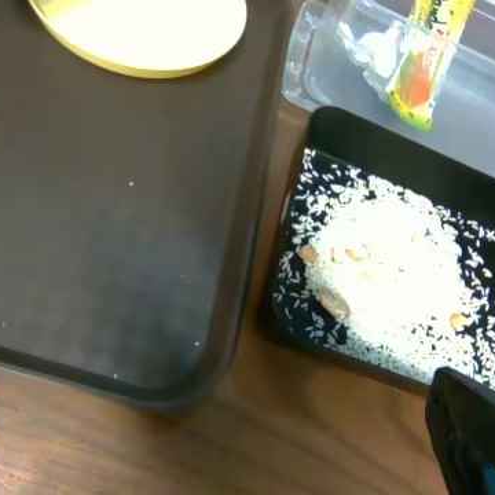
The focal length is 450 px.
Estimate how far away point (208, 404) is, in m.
0.266
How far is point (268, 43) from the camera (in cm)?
40.5
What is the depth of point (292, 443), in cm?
27.0
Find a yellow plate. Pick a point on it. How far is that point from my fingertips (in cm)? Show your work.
Where the fingertips would meet: at (197, 408), depth ≈ 9.5 cm
Yellow plate: at (151, 39), depth ≈ 36.3 cm
Ahead = object depth - fingertip depth = 36.3 - 9.5 = 26.8 cm
Right of the fingertips ≈ -3.7 cm
Down from the fingertips ≈ -20.3 cm
Straight-line distance = √(ahead² + right² + down²) = √(26.8² + (-3.7)² + (-20.3)²) = 33.8 cm
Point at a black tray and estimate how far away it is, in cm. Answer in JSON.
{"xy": [11, 213], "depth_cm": 27.8}
